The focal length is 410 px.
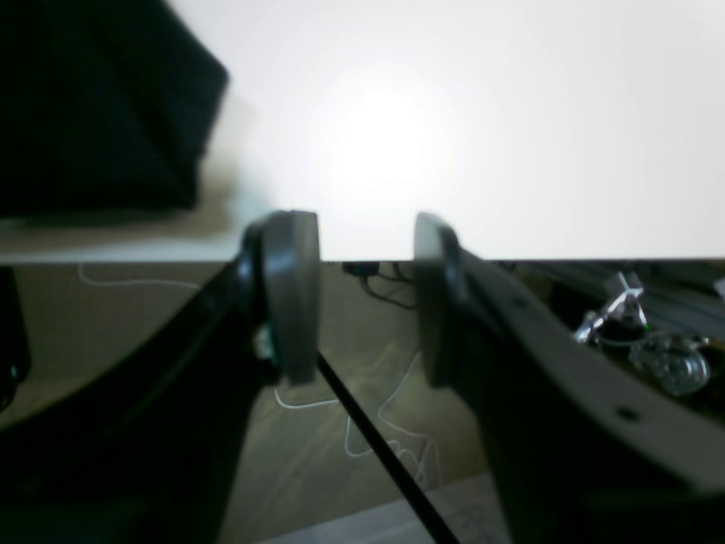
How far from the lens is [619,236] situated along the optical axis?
0.842ft

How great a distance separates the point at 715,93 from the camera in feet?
0.829

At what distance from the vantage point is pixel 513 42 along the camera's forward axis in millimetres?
170

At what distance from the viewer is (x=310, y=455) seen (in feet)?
3.196

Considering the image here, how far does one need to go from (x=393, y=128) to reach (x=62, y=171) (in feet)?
0.351

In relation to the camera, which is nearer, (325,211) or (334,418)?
(325,211)

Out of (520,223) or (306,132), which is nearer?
(306,132)

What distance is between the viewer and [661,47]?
21.5cm

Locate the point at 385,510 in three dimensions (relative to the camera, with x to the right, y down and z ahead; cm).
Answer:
(6.3, 64.7, 111.9)

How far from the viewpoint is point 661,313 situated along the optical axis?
35.5cm

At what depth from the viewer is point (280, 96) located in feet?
0.439

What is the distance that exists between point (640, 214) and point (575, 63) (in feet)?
0.396

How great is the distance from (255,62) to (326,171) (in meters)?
0.042

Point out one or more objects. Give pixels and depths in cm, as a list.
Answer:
- cloth (32, 98): 10.6 cm

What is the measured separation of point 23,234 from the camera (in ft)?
0.378

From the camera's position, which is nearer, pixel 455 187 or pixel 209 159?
pixel 209 159

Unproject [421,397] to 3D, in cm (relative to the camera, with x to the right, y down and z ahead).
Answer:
(15.0, 32.0, 105.6)
